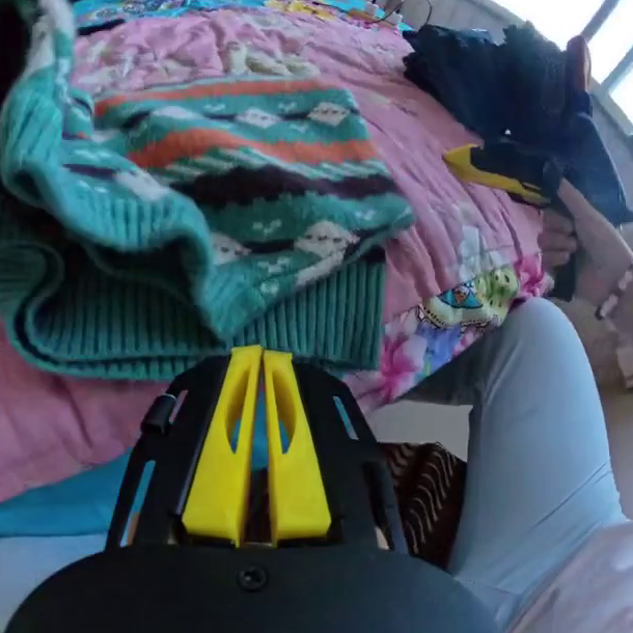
Input: Can you tell if pixel (x=284, y=479) is closer to the camera than pixel (x=136, y=598)?
Output: No.
Input: For this image, is pixel (x=326, y=457) less than 4 cm away from the camera?
Output: No.
Input: What depth would a depth sensor at the camera report for pixel (x=185, y=484)? Tell me briefly.
Output: Around 6.0 cm.
Input: What distance separates pixel (x=360, y=604) from the camera? Tell me briefly.
Output: Looks like 3.7 cm.
Input: What is the true 3D distance from pixel (x=283, y=500) to pixel (x=284, y=479)? Tell me briefly.
Output: 0.6 cm or so.
Input: Given pixel (x=496, y=294) and pixel (x=283, y=500), return the one farther from the camera. Tell me briefly.
Output: The farther one is pixel (x=496, y=294).
